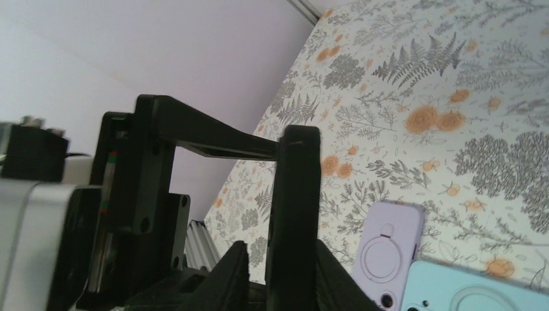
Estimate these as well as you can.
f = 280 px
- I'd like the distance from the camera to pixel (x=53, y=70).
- From the viewpoint of this photo, pixel (x=53, y=70) is 0.612 metres away.
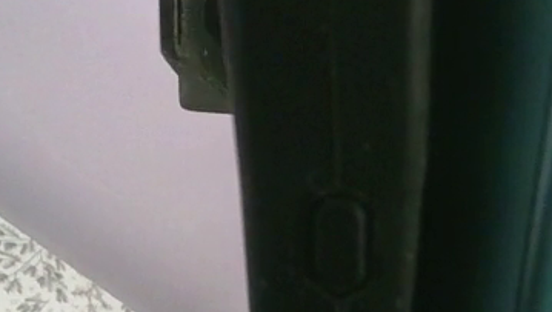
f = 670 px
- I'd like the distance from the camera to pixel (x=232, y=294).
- From the viewpoint of this photo, pixel (x=232, y=294) is 0.779 metres away.
